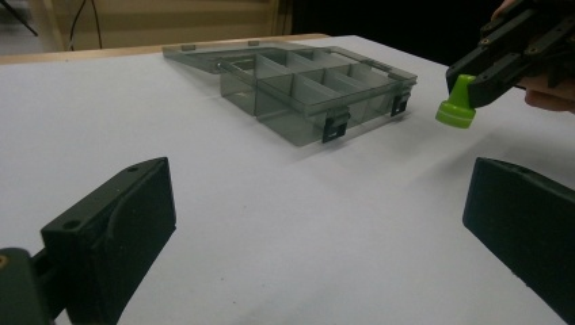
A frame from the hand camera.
### what is distance of point (x=243, y=25) to the camera
around 69.9 inches

### Can you tell me which is farther away, point (x=84, y=61) or point (x=465, y=267)?
point (x=84, y=61)

### I'm trying to tell which is farther from the camera, point (x=339, y=152) or point (x=261, y=203).
point (x=339, y=152)

### Measure point (x=465, y=267) to point (x=243, y=25), straight line.
around 73.6 inches

